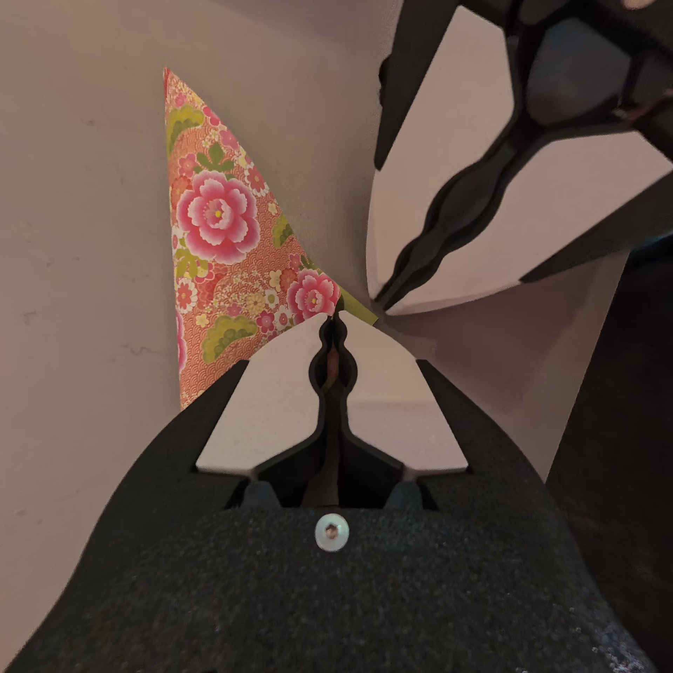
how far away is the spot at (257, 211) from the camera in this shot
11.9 cm
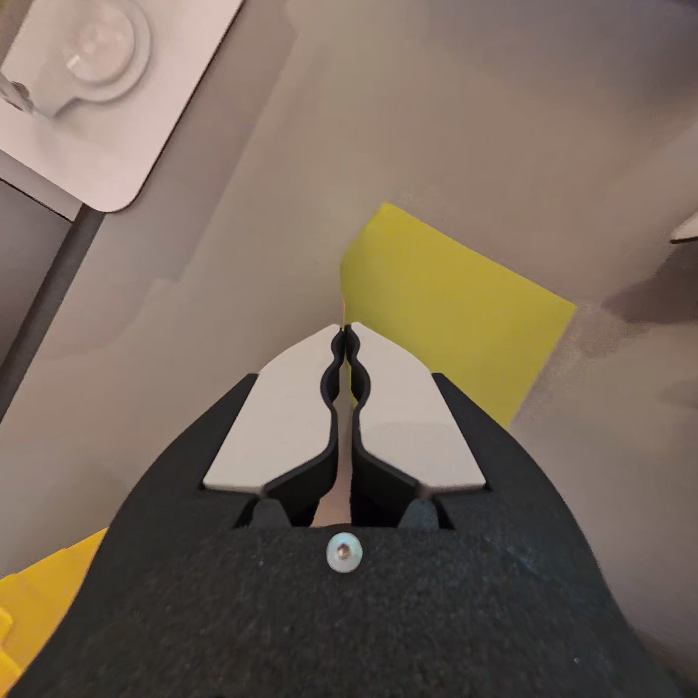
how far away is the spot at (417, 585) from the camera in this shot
4.5 cm
